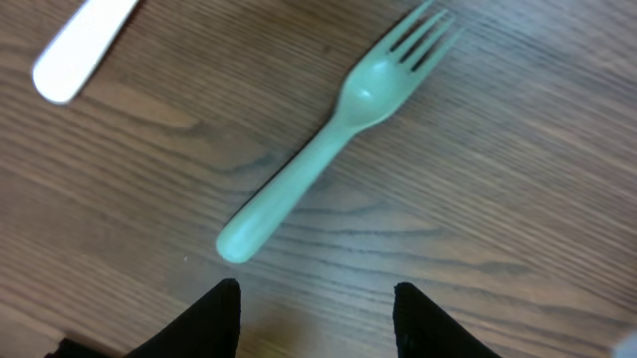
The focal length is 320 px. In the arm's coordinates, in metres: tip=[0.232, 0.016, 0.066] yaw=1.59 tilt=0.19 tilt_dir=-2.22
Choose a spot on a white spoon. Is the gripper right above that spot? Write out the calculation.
White spoon: at (67, 63)
Where the gripper would land: (340, 197)
Gap right in the picture: about -0.137 m
Gap up in the picture: about 0.066 m
Picture right, in the arm's axes = (cos(yaw), sin(yaw)) = (cos(1.59), sin(1.59)) = (-0.019, 1.000)
Picture up, in the arm's axes = (-sin(yaw), cos(yaw)) = (-1.000, -0.019)
Move = gap right * picture right + gap up * picture up = -0.137 * (-0.019, 1.000) + 0.066 * (-1.000, -0.019) = (-0.063, -0.138) m
Goal = tip + move = (0.232, 0.016) + (-0.063, -0.138) = (0.169, -0.122) m
Length of the move = sqrt((-0.063)^2 + (-0.138)^2) = 0.152 m
Lined up (within 0.02 m)? 0.152 >= 0.02, so no
